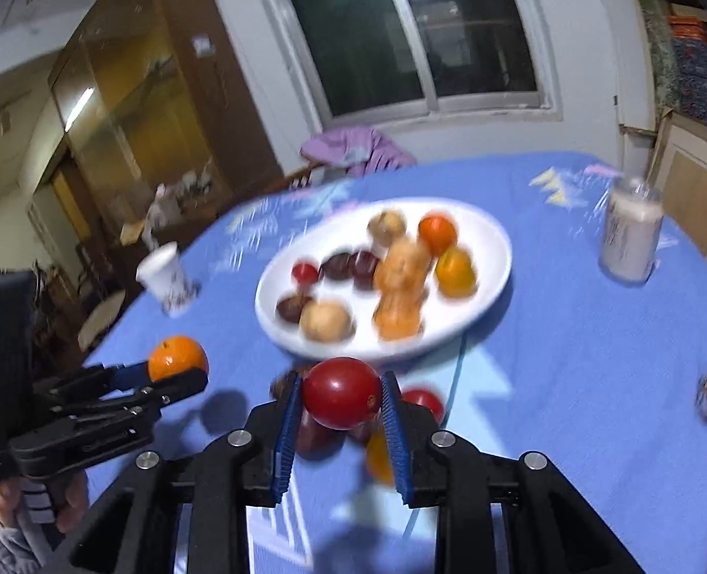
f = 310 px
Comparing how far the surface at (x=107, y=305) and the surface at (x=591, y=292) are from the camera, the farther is the surface at (x=107, y=305).
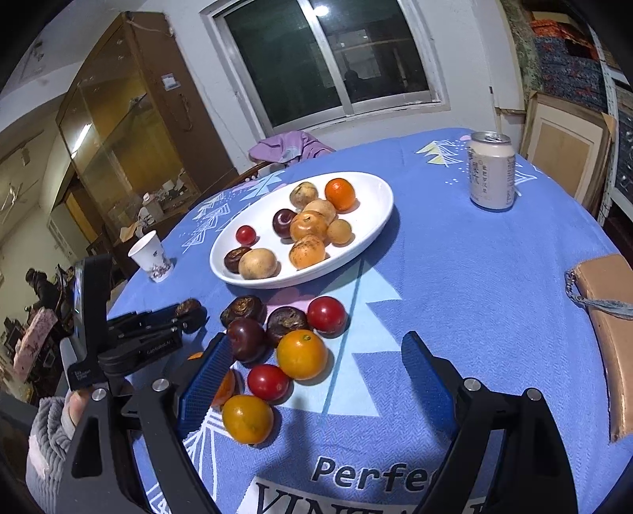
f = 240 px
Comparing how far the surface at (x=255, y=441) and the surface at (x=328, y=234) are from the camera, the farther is the surface at (x=328, y=234).
